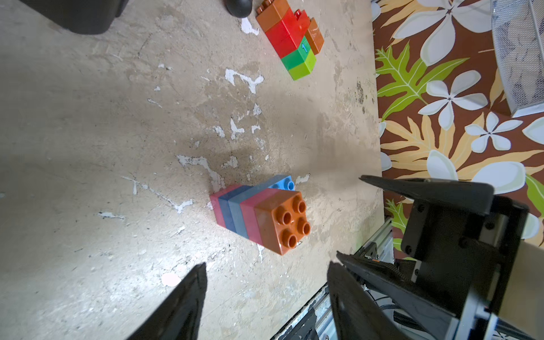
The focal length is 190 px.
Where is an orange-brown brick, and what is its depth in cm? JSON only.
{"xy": [280, 213], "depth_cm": 12.6}
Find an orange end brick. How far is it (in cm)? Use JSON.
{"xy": [314, 37], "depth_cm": 29.4}
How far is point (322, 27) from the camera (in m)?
0.378
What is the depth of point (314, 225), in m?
0.333
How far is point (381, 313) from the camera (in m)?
0.065
